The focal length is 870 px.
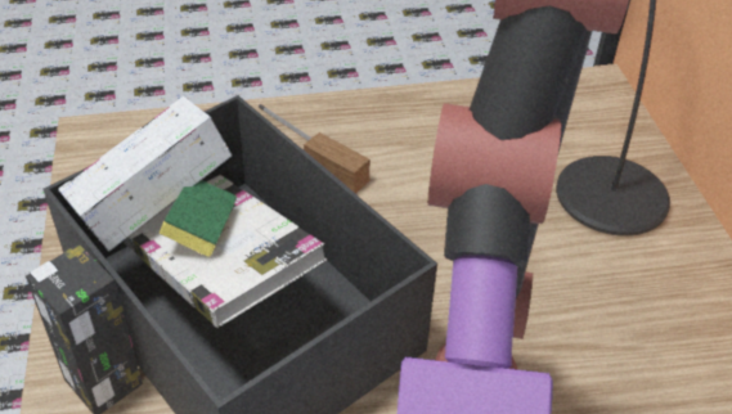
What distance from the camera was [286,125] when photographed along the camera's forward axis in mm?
1413

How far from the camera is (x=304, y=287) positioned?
3.870 ft

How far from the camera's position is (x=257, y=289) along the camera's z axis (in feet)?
3.284

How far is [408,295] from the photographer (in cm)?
99.3

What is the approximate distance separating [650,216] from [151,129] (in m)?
0.711

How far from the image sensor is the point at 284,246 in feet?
3.433

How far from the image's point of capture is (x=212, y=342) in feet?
3.644

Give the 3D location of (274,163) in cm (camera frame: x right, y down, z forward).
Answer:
(-12.8, -6.0, 120.1)

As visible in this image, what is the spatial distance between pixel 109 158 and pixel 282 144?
0.230 meters

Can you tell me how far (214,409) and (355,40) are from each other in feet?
7.265

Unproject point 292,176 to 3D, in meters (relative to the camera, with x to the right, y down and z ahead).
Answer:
(-0.100, -0.041, 1.175)

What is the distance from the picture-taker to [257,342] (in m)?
1.113

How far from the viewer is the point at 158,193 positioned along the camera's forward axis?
3.460 ft

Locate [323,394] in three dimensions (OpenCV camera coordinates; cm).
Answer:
(-4.9, 21.2, 99.2)

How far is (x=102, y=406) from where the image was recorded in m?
1.028
